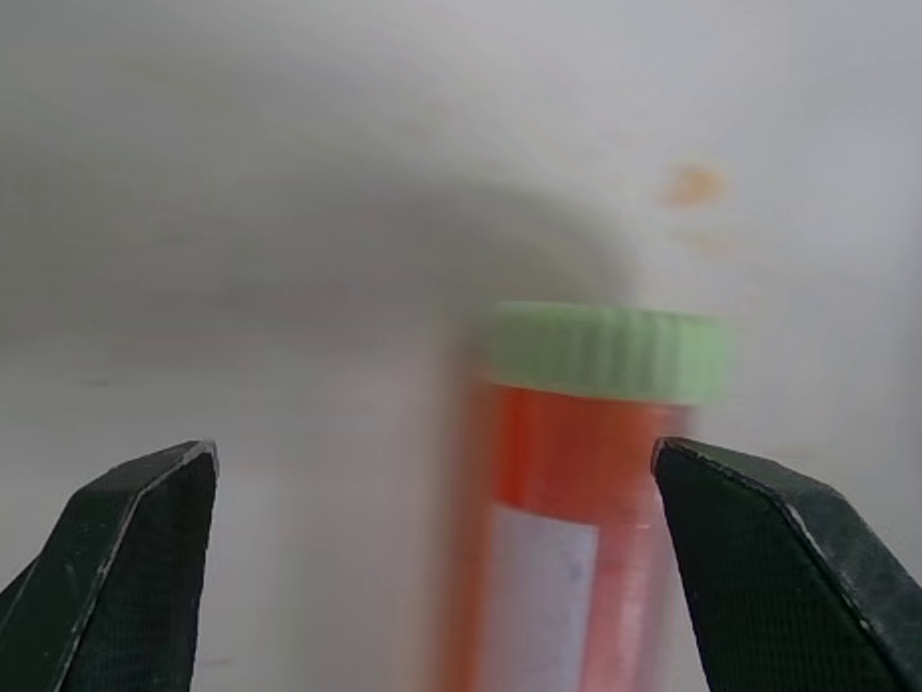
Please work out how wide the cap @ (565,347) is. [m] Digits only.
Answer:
0.014
